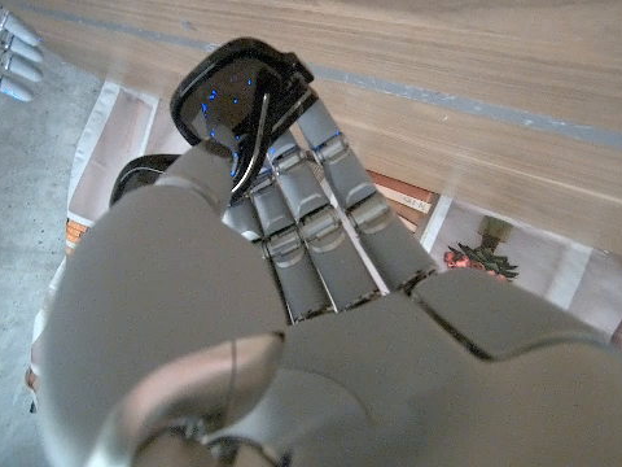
**Question:** Given the spot at (36, 125) and the spot at (496, 266), return the one closer to the camera.
A) the spot at (496, 266)
B) the spot at (36, 125)
**Answer:** A

**Question:** quick check: the spot at (449, 204) or the spot at (119, 82) closer to cam?
A) the spot at (449, 204)
B) the spot at (119, 82)
**Answer:** A

**Question:** In terms of distance from the camera, does the spot at (604, 184) exceed the spot at (449, 184)?
A) No
B) Yes
**Answer:** A

